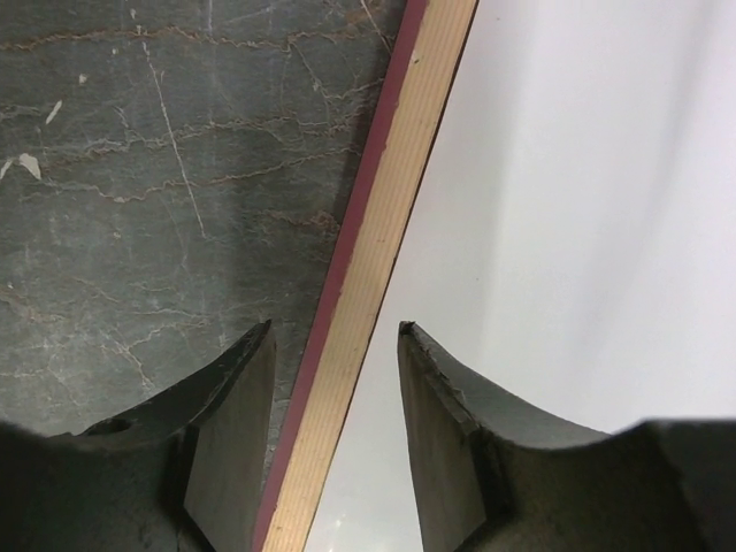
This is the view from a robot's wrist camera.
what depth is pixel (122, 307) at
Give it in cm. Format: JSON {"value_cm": 16.1}
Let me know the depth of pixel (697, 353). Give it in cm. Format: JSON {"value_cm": 24.7}
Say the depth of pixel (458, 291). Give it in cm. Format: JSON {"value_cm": 20.1}
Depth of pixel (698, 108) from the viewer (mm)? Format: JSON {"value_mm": 211}
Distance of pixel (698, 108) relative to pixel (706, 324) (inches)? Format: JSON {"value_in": 4.0}
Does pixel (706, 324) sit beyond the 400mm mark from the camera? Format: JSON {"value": false}
